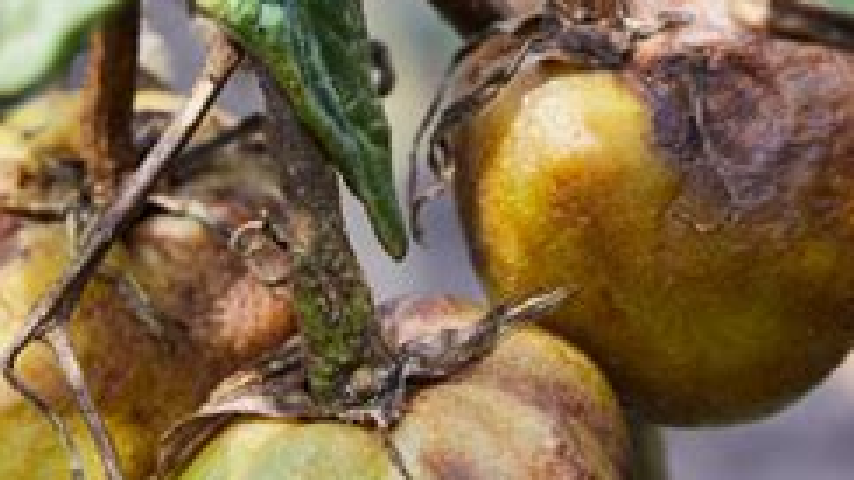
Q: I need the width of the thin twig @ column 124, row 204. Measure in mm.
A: approximately 3 mm
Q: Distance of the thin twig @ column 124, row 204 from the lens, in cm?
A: approximately 42 cm
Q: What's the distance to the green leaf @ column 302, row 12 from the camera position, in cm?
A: approximately 41 cm
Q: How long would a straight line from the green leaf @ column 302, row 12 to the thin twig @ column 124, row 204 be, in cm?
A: approximately 3 cm
